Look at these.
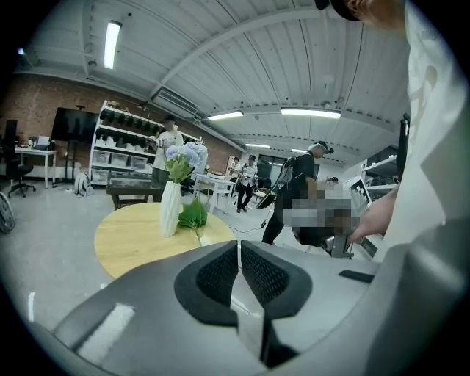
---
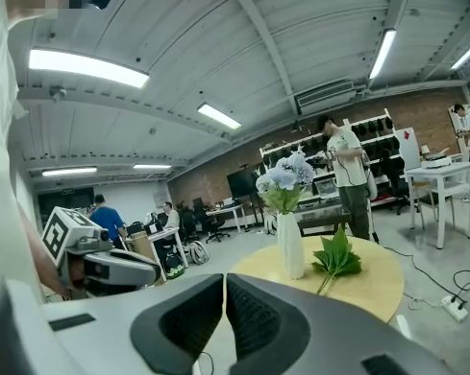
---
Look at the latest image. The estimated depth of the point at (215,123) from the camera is 3.50 m.
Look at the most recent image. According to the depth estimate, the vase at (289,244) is 0.39 m from the camera.
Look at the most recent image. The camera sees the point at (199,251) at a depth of 2.42 m.
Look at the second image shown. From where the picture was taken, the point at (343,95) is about 2.63 m away.
